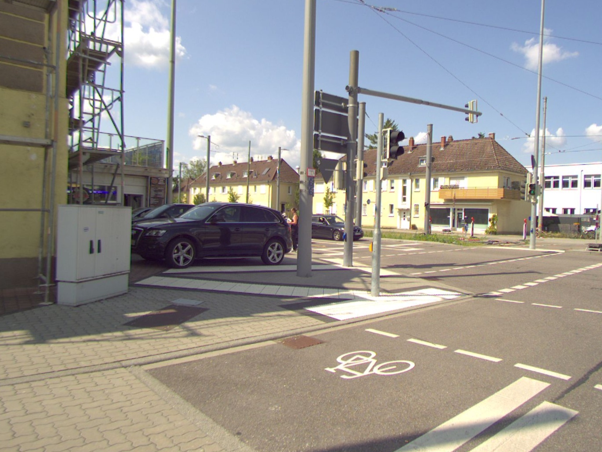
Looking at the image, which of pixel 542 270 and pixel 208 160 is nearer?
pixel 542 270

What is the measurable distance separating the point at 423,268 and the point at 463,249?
728 cm

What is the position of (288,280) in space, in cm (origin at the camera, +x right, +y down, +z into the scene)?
(-27, 115, 963)

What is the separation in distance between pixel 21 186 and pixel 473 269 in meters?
11.5

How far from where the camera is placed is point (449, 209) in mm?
46860

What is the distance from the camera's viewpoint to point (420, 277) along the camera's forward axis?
444 inches

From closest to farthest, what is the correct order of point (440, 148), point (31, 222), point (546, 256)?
point (31, 222), point (546, 256), point (440, 148)

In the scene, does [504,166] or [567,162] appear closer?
[504,166]

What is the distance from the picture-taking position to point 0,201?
7.19 meters

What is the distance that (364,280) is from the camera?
10.2 metres

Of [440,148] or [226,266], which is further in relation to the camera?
[440,148]

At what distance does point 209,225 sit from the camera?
11.1 m

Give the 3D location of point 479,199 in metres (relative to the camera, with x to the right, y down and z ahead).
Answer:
(18.32, -2.65, 44.21)

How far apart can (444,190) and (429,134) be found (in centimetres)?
1338

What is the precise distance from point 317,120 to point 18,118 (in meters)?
7.62

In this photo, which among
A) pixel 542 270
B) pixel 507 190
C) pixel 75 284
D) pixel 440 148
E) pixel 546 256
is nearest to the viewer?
pixel 75 284

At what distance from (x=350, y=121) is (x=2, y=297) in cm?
957

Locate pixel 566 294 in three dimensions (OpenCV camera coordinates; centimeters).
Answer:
(551, 136, 891)

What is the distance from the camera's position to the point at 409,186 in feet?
166

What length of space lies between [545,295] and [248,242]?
23.4ft

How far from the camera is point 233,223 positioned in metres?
11.5

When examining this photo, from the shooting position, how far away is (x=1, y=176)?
7170mm

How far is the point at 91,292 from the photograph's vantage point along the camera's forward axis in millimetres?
6724
